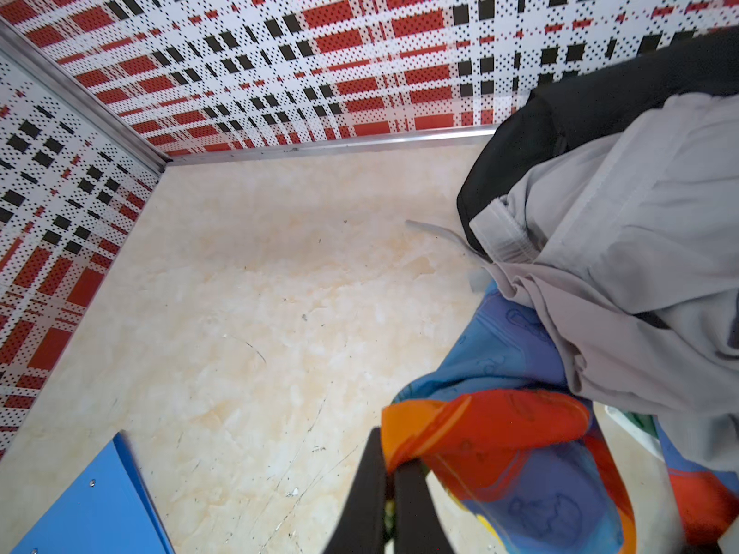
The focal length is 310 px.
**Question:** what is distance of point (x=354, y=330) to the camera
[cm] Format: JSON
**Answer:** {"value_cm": 39.7}

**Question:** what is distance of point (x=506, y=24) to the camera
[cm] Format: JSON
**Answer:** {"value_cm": 36.6}

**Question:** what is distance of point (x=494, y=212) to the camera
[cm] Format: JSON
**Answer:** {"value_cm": 26.2}

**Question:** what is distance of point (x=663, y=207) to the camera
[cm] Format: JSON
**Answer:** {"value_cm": 19.2}

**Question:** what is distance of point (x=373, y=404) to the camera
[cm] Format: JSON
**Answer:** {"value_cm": 35.3}

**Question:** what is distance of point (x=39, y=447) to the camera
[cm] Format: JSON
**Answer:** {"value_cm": 50.0}

